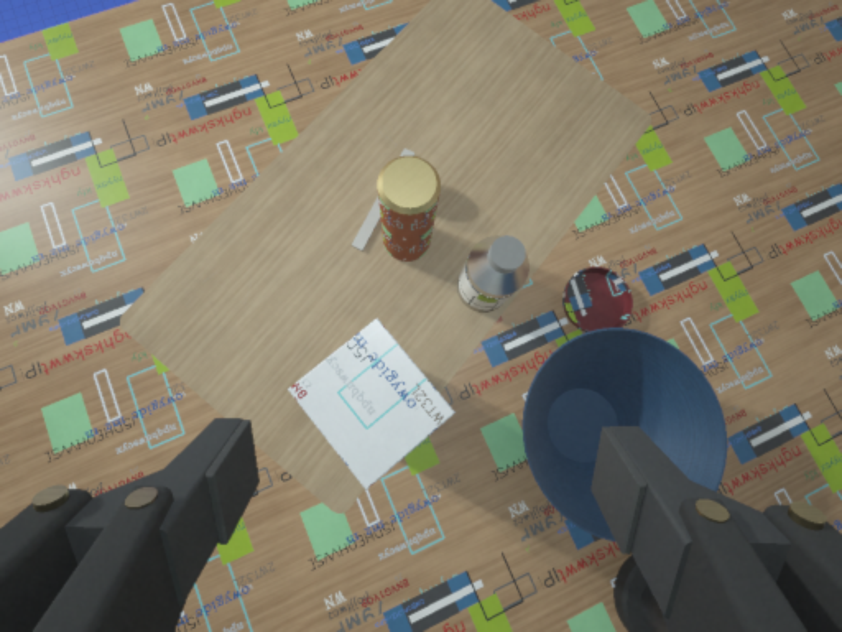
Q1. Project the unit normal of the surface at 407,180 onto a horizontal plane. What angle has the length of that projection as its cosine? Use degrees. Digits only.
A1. 90

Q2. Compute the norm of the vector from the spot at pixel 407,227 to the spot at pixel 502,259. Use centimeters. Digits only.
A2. 9

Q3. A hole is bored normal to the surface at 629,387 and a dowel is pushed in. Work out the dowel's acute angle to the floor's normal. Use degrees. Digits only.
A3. 59

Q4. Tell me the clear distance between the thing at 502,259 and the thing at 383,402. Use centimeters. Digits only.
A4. 10

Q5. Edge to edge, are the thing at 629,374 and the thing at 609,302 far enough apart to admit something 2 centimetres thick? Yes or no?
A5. yes

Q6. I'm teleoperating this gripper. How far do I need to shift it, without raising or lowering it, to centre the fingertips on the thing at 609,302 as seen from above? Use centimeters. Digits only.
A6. 24

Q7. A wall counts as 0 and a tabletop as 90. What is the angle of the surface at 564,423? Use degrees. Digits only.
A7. 90

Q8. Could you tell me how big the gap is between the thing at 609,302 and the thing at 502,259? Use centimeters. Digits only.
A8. 6

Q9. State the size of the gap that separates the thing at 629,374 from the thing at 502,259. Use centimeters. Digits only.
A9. 6

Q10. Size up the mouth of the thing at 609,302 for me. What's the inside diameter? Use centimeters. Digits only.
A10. 7

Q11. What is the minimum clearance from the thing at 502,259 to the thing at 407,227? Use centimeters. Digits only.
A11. 4

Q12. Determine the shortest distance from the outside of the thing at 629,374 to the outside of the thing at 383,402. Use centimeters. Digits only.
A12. 7

